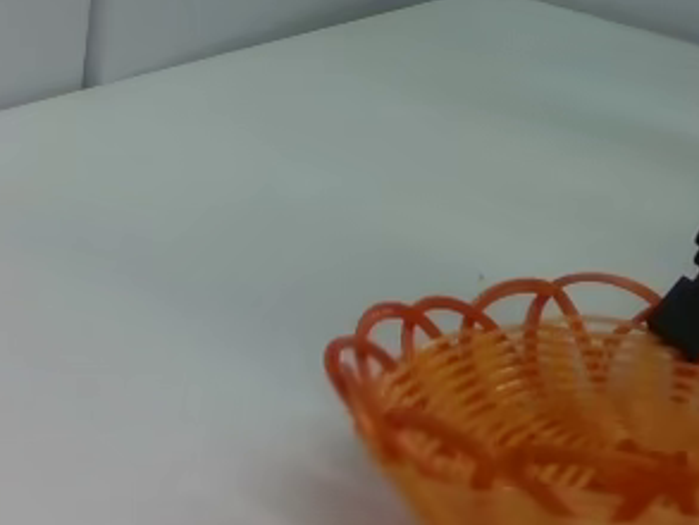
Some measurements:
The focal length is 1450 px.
Order the surface at (170,196) and the surface at (156,10) by distance to the camera: which is closest?
Answer:
surface at (170,196)
Find the distance between the surface at (466,173) and the camera. [centimeters] Number only.
Answer:
62
Which is closest to the camera between the surface at (184,165) and the surface at (244,337)?
Answer:
surface at (244,337)
For this image, determine the depth of the surface at (275,392). [centimeters] Number only.
Answer:
43
Does the surface at (84,328) sit beyond the 84 cm mark from the camera? Yes or no?
Answer:
No
What's the spatial distance between the surface at (275,392) and the surface at (170,196)? [centimeters] Number only.
Answer:
14
